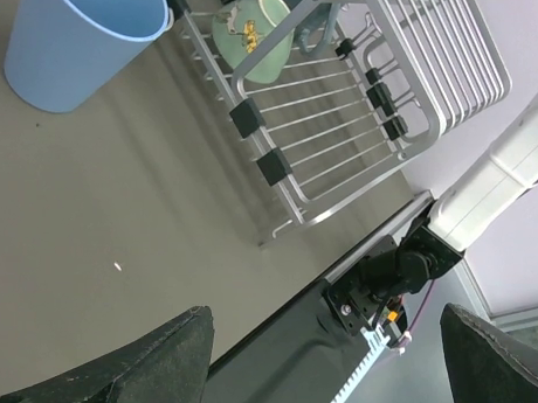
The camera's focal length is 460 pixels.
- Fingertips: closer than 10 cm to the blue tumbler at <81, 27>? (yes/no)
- no
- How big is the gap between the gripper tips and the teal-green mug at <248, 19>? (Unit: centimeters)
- It's 42.8 cm.
